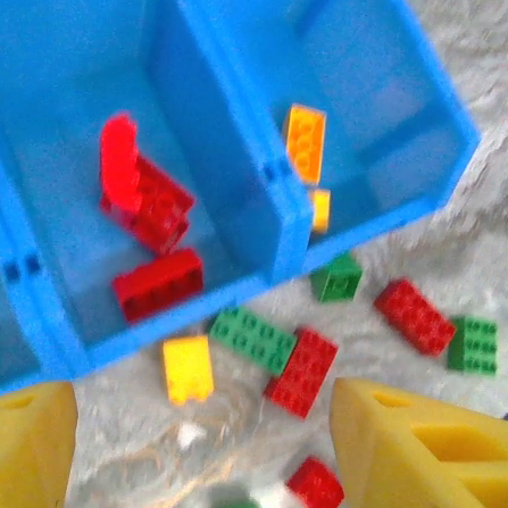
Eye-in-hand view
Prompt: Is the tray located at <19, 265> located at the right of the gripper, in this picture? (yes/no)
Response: No.

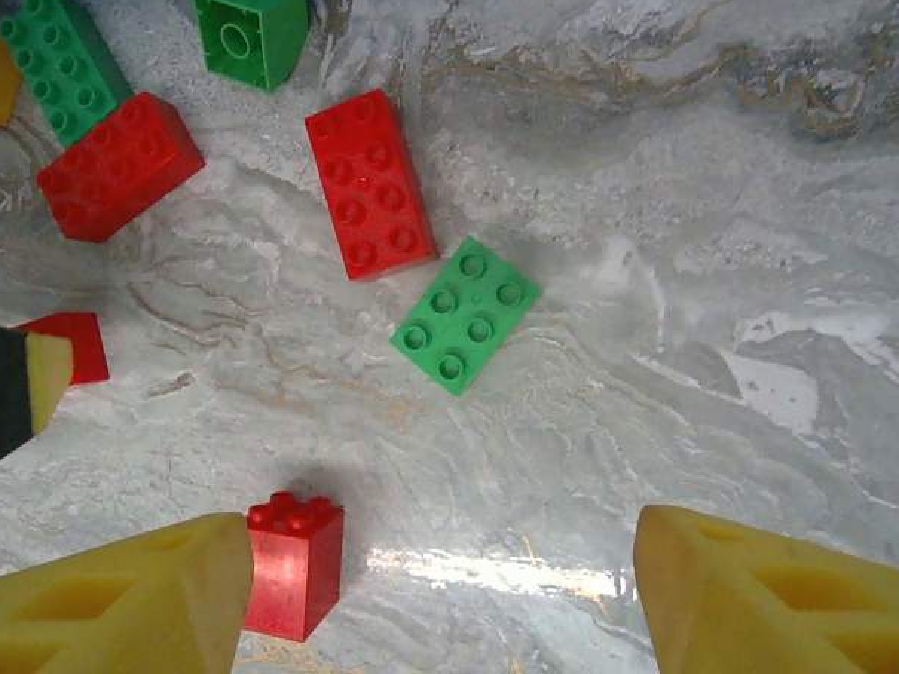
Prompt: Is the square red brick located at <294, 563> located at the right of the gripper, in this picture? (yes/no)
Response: No.

